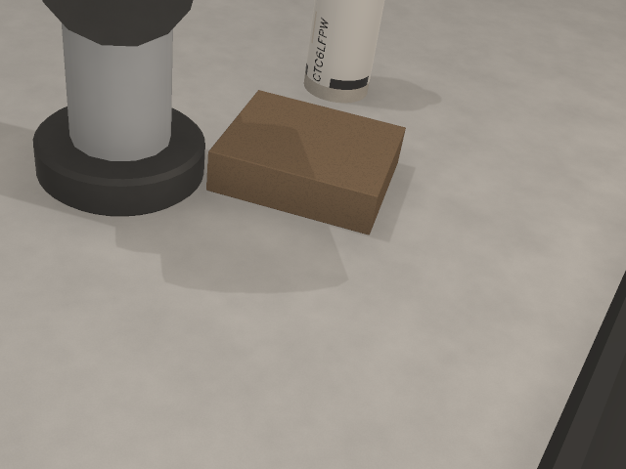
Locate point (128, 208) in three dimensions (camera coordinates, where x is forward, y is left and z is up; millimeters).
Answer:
(595, 141, 20)

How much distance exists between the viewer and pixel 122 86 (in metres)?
0.562

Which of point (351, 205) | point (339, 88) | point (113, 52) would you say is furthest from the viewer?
point (339, 88)

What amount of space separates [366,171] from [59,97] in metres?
0.313

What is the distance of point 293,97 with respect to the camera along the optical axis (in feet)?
2.609

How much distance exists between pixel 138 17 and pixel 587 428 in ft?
1.278

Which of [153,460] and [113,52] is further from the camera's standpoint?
[113,52]

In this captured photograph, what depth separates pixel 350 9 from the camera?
0.738m

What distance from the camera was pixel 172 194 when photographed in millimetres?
609

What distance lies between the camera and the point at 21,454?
1.395ft

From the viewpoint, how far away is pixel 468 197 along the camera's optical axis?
2.253 feet

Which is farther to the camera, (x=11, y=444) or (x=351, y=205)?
(x=351, y=205)

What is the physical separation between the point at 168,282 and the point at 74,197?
4.27 inches

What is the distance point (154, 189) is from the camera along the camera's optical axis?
593 mm

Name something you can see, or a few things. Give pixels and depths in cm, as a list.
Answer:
- box (306,160): 62.8 cm

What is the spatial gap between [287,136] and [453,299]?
19.9cm

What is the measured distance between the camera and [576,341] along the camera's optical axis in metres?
0.554

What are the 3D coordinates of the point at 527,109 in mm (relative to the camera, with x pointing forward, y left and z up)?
(842, -235, 136)
